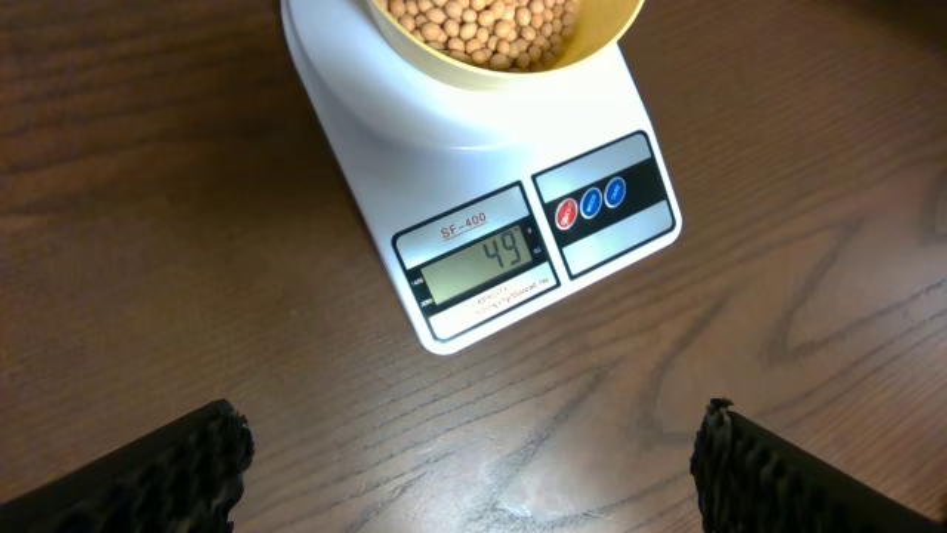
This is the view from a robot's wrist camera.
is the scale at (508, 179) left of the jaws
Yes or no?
no
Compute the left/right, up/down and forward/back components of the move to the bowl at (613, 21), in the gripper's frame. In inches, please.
Using the gripper's own axes, the move from the fingertips to the bowl at (613, 21) is 2.0 in right, 3.0 in up and 5.1 in forward.
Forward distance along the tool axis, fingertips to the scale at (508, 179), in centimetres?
Along the tool axis, the scale at (508, 179) sits beyond the tool tip by 15.2 cm.
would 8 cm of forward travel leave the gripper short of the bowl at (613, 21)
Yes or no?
yes
